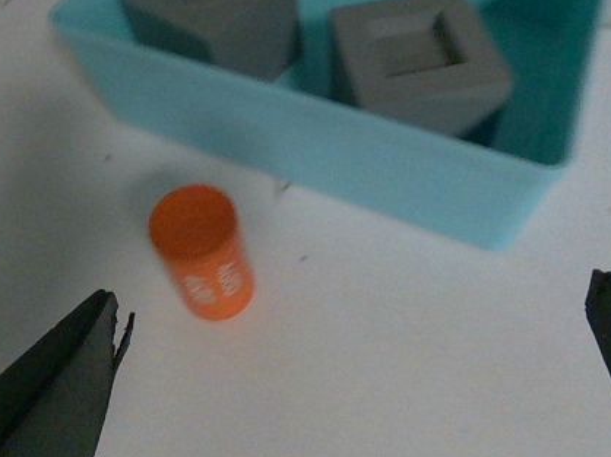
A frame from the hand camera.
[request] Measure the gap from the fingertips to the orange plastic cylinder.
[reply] 20.3 cm
